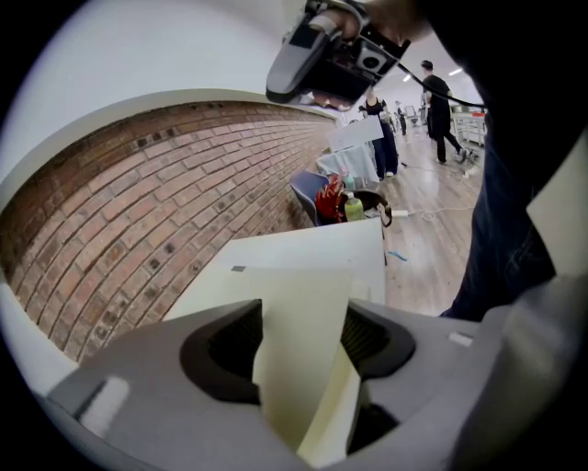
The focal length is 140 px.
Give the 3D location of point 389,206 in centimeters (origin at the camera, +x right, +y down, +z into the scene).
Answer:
(60.0, -16.7, 79.2)

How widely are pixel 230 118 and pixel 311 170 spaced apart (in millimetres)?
995

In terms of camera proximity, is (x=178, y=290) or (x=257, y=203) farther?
(x=257, y=203)

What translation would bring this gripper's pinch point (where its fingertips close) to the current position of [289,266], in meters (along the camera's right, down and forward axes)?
(-0.022, 0.021, 0.187)

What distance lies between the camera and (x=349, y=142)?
1334mm

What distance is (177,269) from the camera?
1.332 ft

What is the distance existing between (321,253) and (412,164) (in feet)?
10.217

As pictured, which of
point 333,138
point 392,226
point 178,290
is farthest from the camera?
point 333,138

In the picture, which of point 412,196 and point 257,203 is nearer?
point 257,203

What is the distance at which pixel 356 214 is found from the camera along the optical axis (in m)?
0.759

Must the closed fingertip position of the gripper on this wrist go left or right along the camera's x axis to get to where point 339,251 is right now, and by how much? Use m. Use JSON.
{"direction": "right", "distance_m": 0.077}

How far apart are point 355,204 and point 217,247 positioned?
73.2cm

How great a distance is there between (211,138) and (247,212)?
1.424 ft

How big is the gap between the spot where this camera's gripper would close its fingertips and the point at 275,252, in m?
0.261

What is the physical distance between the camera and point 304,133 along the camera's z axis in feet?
4.783

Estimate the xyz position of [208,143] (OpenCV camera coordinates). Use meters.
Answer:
(-0.429, -0.430, 0.538)

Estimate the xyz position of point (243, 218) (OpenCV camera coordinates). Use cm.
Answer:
(-27.1, -7.2, 68.8)

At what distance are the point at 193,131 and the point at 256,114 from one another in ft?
1.874

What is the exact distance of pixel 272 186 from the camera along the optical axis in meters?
0.897

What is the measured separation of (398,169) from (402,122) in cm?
269.4

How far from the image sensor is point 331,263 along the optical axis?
0.250 meters

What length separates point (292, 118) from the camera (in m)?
1.275

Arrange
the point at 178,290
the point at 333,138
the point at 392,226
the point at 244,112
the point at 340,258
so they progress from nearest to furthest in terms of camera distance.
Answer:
the point at 340,258 < the point at 178,290 < the point at 244,112 < the point at 392,226 < the point at 333,138

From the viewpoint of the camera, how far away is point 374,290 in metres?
0.172

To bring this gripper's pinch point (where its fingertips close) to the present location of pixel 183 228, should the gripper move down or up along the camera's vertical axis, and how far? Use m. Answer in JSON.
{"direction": "up", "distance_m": 0.068}

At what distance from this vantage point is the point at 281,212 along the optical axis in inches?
37.25

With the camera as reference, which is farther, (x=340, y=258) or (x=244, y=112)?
(x=244, y=112)
